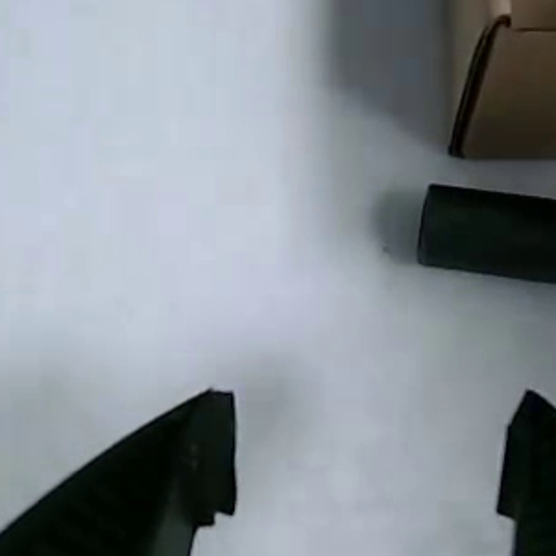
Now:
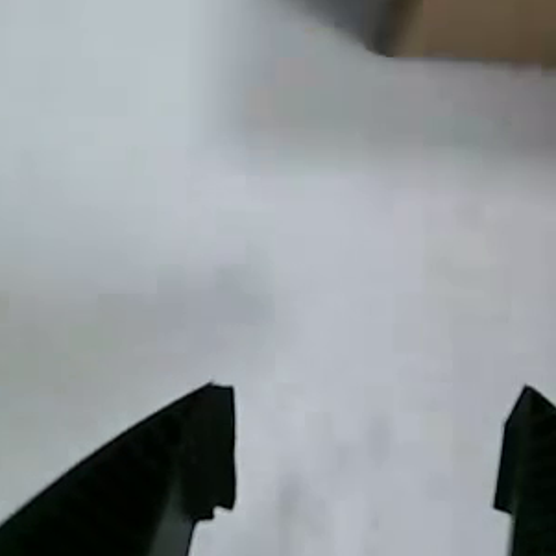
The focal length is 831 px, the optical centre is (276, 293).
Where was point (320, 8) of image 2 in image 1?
[392, 119]
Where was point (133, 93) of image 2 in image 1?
[212, 204]
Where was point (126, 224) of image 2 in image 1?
[206, 329]
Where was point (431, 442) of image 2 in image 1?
hidden
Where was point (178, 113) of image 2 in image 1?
[256, 221]
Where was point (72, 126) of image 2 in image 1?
[152, 237]
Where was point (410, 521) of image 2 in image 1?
out of view
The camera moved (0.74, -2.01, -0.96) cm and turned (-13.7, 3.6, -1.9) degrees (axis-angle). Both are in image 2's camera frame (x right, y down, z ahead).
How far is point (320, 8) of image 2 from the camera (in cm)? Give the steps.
Same point in image 1: (392, 119)
Lens distortion: small
Without the rotation = (392, 119) rotated by (13.7, -3.6, 1.9) degrees = (356, -98)
Disparity in y = -98 − 8 = -106 px
Pixels from centre = -98 − 293 = -391 px
Depth = (focal length × move down − pixels from centre × move ahead) / disparity = (831 × (-2.01) − (-391) × (-0.96)) / (-106) = (-1670.31 − 375.36) / (-106) = -2045.67 / (-106) = 19.3 cm
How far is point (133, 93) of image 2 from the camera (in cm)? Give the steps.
Same point in image 1: (212, 204)
Lens distortion: small
Without the rotation = (212, 204) rotated by (13.7, -3.6, 1.9) degrees = (160, -11)
Disparity in y = -11 − 93 = -104 px
Pixels from centre = -11 − 293 = -304 px
Depth = (focal length × move down − pixels from centre × move ahead) / disparity = (831 × (-2.01) − (-304) × (-0.96)) / (-104) = (-1670.31 − 291.84) / (-104) = -1962.15 / (-104) = 18.9 cm
